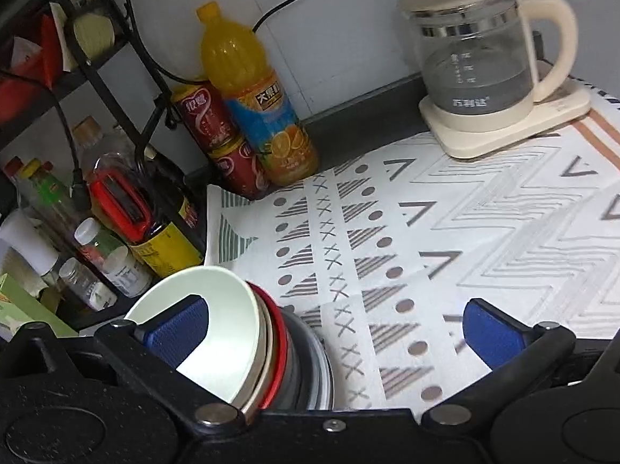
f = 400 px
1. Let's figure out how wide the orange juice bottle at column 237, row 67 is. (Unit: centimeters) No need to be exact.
7 centimeters.
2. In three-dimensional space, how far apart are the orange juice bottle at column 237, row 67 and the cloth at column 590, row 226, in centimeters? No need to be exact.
44 centimeters.
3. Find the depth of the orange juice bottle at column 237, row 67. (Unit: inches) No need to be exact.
18 inches.
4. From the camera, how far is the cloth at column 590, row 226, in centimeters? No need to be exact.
34 centimeters.
